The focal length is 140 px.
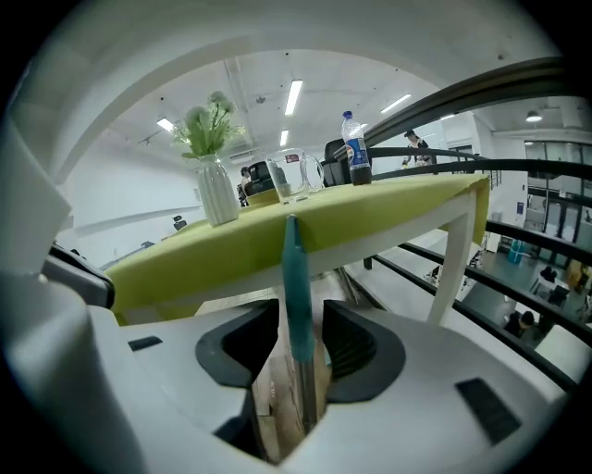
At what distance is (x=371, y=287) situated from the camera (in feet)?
2.769

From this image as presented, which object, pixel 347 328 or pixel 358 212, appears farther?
pixel 358 212

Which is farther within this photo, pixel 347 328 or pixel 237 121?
pixel 237 121

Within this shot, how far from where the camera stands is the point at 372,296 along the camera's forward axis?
77.2 cm

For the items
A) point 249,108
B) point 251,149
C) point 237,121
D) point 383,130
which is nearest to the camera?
point 383,130

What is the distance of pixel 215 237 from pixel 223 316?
0.205 ft

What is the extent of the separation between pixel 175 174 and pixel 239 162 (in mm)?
2584

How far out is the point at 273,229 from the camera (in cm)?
10.7

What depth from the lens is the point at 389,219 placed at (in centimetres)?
11.5

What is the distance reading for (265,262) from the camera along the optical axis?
10.7 cm

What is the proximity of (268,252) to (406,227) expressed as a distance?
0.143 m

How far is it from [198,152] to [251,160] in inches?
244.96

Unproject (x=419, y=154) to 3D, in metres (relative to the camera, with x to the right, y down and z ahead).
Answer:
(1.204, -0.791, 1.020)

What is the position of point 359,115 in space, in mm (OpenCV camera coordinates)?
(2087, -4091, 3746)

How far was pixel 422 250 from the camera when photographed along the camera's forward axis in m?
0.495

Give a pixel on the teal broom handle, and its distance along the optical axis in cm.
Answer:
[296,278], 9.7 cm

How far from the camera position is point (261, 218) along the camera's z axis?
10.9cm

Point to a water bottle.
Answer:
[354,159]

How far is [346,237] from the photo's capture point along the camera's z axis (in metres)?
0.112
